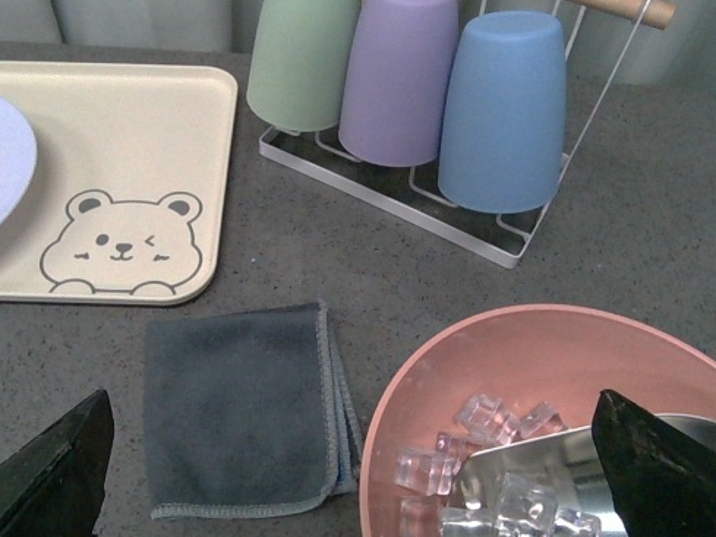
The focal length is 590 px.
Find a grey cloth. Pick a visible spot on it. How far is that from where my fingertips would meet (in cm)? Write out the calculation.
Where the fingertips would meet: pixel (338, 406), depth ≈ 10.0 cm
Grey cloth: pixel (254, 435), depth ≈ 33.6 cm
Ahead = object depth - fingertip depth = 33.6 - 10.0 = 23.6 cm
Right of the fingertips ≈ -3.0 cm
Down from the fingertips ≈ 7.0 cm
Straight-line distance = √(ahead² + right² + down²) = √(23.6² + (-3.0)² + 7.0²) = 24.8 cm
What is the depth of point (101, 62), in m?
0.578
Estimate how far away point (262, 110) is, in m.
0.428
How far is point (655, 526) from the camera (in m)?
0.085
